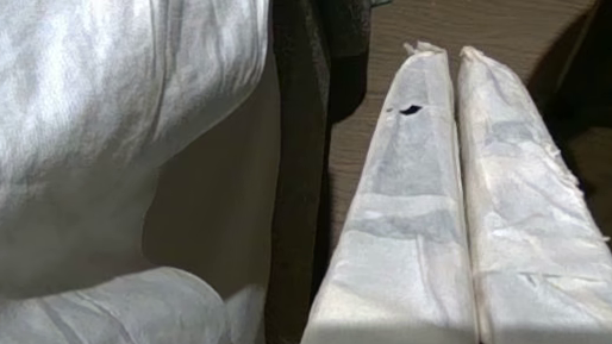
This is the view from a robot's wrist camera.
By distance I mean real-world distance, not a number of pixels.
What distance separates point (225, 16) from point (211, 238)? Reply in plain English. -> The distance separating point (225, 16) and point (211, 238) is roughly 123 mm.
For this image, determine the depth of point (89, 323). Reply in plain English. -> The distance between the lens and point (89, 323) is 192 mm.
Point (151, 73) further away than point (570, 285)? -> Yes.
Camera-to-point (211, 238) range? Reply in plain English. -> Point (211, 238) lies at roughly 313 mm from the camera.
What's the range from the camera to point (532, 172)? Reply in plain English. -> From the viewpoint of this photo, point (532, 172) is 96 mm away.
What's the as-the-crow-flies distance from point (570, 285) to point (532, 172)? Reply in plain English. -> Between point (570, 285) and point (532, 172), the distance is 20 mm.
Based on this photo, what's the distance between point (89, 323) and point (151, 73)? Reply in plain English. -> distance from point (89, 323) to point (151, 73) is roughly 61 mm
Is it point (338, 64) or point (225, 16) that's farther from the camera? Reply in plain English. -> Comparing how far point (338, 64) and point (225, 16) are from the camera, the farther is point (338, 64).
